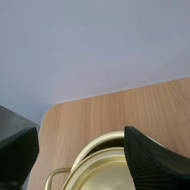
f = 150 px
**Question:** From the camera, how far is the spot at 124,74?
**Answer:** Somewhere near 32 cm.

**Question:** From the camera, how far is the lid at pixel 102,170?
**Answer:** Somewhere near 22 cm.

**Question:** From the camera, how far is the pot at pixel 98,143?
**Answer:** Somewhere near 25 cm.

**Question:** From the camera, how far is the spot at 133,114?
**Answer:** Somewhere near 33 cm.

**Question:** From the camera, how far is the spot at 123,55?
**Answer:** Somewhere near 28 cm.

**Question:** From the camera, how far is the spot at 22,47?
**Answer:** Somewhere near 26 cm.

